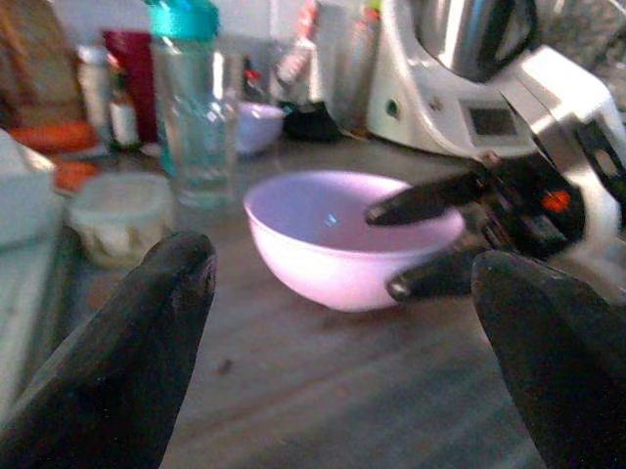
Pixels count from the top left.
Need depth of point 98,112 from the camera. Use millimetres. Tell me briefly.
Answer: The distance between the lens and point 98,112 is 531 millimetres.
Quick one: depth of point 305,28? Use millimetres. Tell me briefly.
Answer: Point 305,28 lies at roughly 699 millimetres from the camera.
Point 101,42 or point 52,284: which one is farther away from the camera? Tell me briefly.
Answer: Of point 101,42 and point 52,284, the more remote from the camera is point 101,42.
Is point 147,184 more remote from the camera than point 429,220? True or false?
Answer: True
how far away is point 586,97 from the camera in this shot
Use millimetres. Tell me briefly.
Answer: Relative to the camera, point 586,97 sits at a depth of 169 millimetres.
Please estimate how far point 52,284 lies from point 429,220. Use millimetres. Tell me briefly.
Answer: Straight-line distance, point 52,284 to point 429,220: 234 millimetres.
